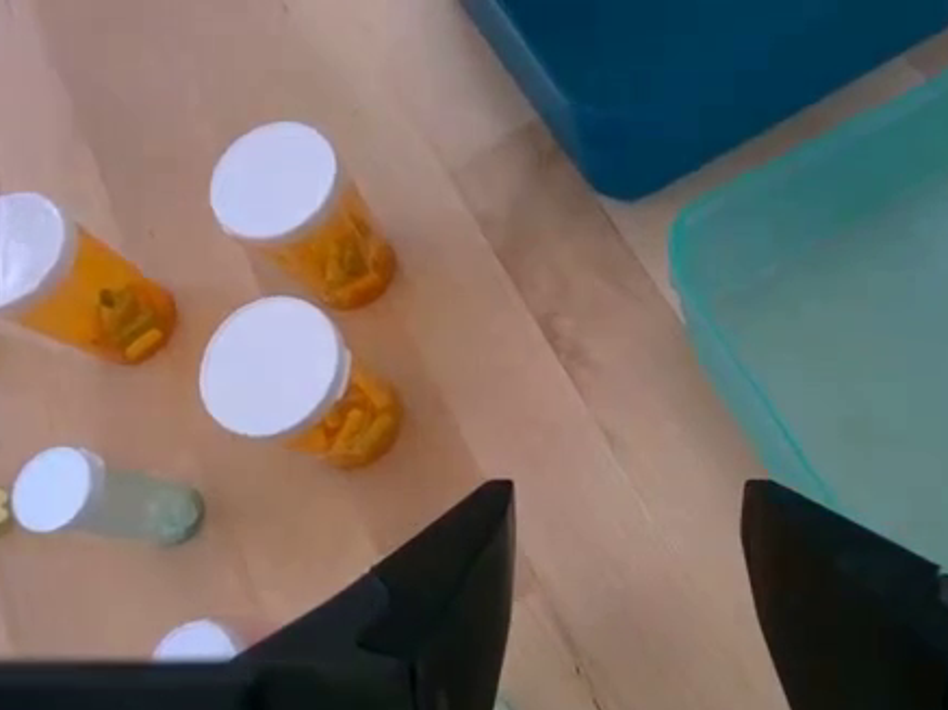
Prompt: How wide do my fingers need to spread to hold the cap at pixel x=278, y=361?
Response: About 43 mm, judging by the image.

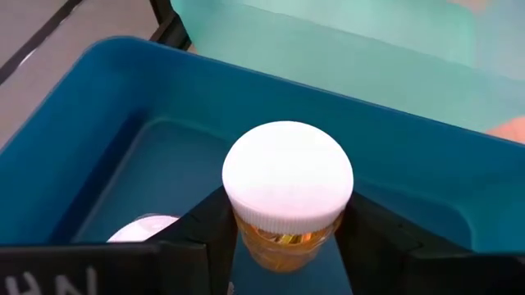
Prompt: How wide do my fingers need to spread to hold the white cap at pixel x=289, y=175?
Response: About 42 mm, judging by the image.

